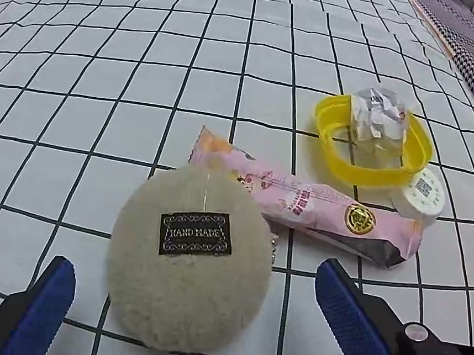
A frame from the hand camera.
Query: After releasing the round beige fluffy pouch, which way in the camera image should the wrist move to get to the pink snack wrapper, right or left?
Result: Right
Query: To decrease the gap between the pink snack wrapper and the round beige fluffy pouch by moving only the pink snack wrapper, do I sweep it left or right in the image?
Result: Left
